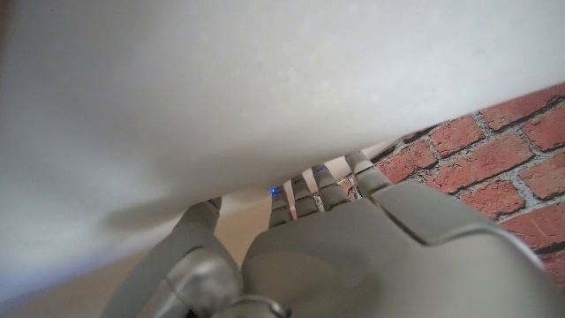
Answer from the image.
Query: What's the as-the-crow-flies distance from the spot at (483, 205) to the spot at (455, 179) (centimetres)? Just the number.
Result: 6.3
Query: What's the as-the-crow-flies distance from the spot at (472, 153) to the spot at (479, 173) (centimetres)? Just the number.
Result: 4.1
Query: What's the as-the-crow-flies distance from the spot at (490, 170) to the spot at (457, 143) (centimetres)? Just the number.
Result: 8.3
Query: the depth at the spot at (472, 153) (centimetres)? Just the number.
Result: 41.5
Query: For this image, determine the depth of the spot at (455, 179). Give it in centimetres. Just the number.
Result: 42.0
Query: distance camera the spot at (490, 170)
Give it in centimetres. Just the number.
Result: 40.1
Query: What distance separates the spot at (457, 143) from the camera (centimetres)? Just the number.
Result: 40.2
